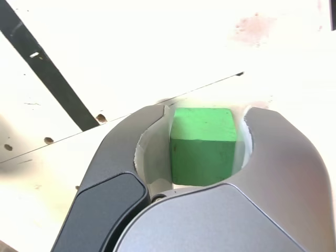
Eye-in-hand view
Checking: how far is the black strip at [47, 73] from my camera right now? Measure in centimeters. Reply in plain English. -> Depth: 15.3 cm.
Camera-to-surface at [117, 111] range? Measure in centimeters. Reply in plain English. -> Roughly 16.3 cm.
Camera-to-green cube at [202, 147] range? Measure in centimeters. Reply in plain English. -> Somewhere near 11.5 cm.
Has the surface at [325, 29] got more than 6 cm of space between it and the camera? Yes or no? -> yes
